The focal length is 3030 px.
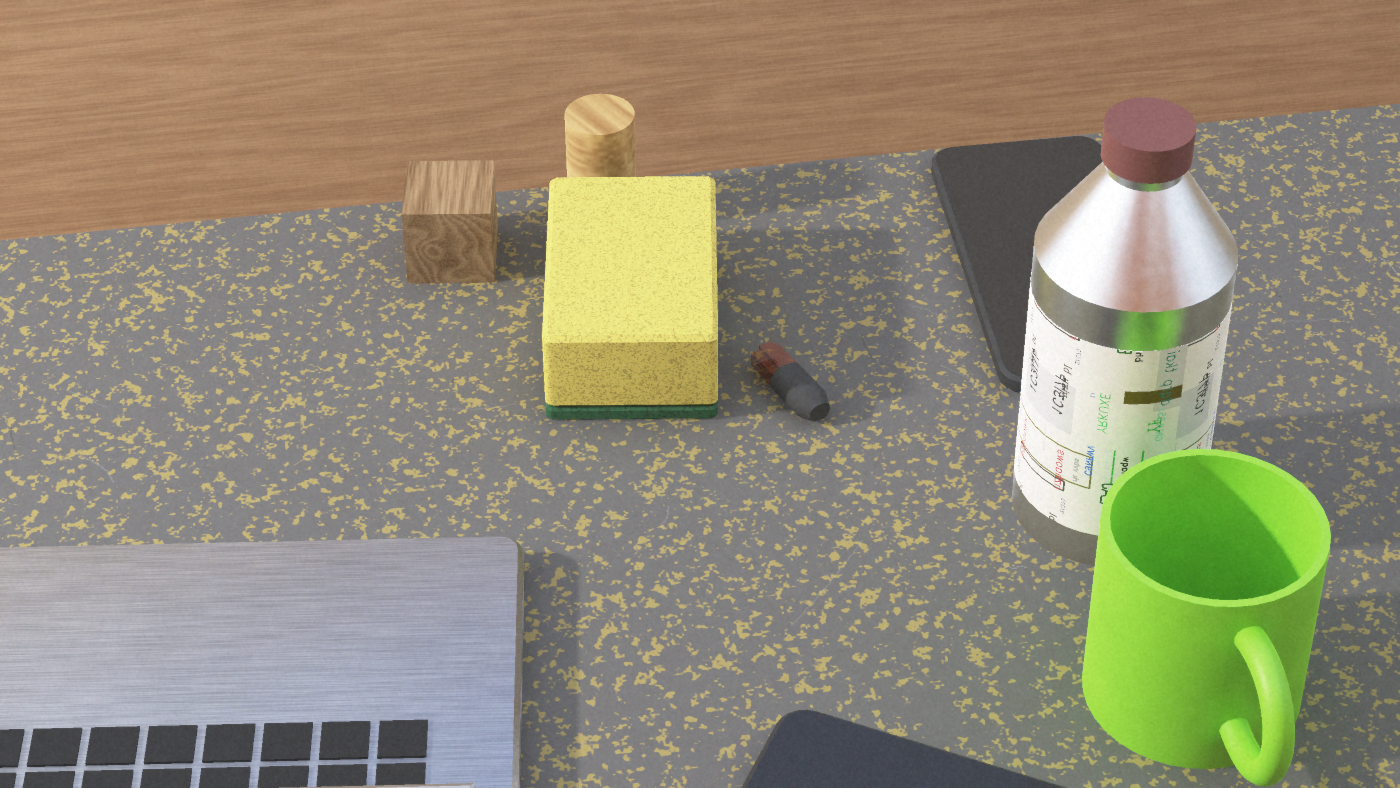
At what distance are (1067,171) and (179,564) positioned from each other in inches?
15.90

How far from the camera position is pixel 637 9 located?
5.262 ft

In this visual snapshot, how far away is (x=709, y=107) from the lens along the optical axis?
1.653 meters

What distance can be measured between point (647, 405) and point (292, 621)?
0.552 feet

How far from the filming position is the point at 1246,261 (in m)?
1.202

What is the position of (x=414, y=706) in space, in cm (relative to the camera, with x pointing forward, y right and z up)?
(100.7, -9.5, -10.4)

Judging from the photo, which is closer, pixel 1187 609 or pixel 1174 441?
pixel 1187 609

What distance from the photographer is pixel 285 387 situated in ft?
3.763

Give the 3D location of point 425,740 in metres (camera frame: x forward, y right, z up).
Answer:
(0.994, -0.090, -0.114)

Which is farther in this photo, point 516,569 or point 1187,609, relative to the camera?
point 516,569

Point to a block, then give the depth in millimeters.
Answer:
[450, 221], 1174 millimeters

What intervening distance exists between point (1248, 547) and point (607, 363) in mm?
245

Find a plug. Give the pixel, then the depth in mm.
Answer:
(791,381), 1131 mm

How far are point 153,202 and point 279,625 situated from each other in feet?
2.120

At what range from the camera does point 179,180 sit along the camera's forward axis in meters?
1.630

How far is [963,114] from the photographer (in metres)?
1.684

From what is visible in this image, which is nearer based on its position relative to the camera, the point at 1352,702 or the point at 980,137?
the point at 1352,702

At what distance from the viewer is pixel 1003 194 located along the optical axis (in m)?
1.222

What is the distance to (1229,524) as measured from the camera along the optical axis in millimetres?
1022
